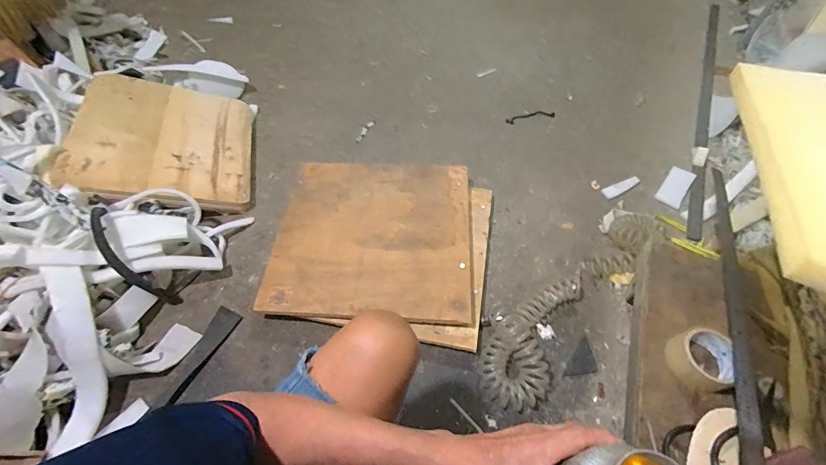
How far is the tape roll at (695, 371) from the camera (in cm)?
62.5
